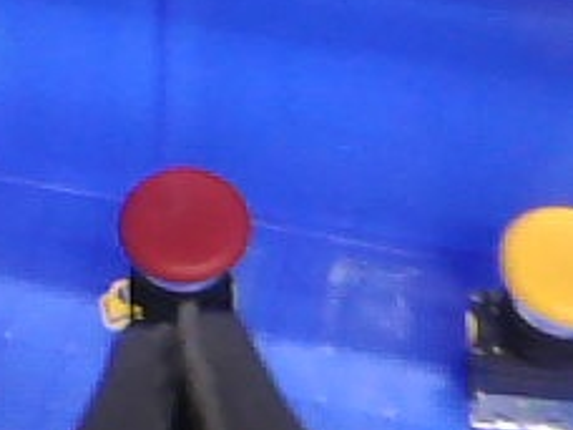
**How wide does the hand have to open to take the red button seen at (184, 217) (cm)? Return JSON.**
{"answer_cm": 3.6}

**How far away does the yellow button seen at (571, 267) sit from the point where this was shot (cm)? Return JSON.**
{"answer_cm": 33.0}

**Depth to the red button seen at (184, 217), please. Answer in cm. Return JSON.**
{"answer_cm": 34.3}

